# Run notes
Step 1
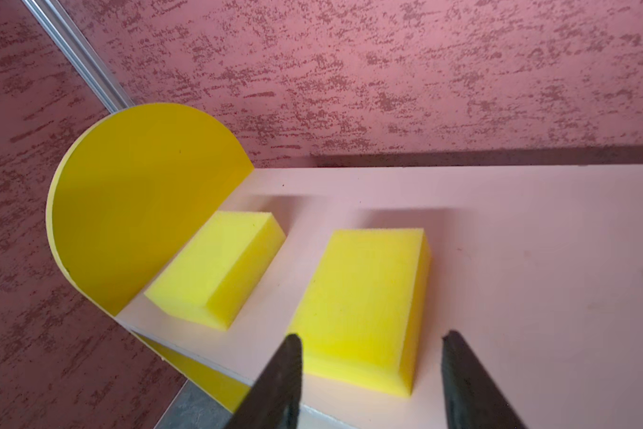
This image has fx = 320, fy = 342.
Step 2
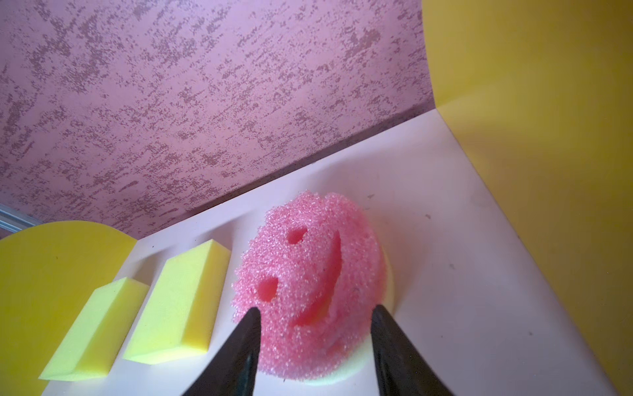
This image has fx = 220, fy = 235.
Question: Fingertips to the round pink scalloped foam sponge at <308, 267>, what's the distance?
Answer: approx. 0.033 m

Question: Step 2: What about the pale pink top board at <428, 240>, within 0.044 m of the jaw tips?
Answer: no

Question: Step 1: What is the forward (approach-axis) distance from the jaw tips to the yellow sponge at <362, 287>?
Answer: approx. 0.080 m

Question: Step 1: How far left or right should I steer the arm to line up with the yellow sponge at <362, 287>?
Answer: 0.001 m to the left

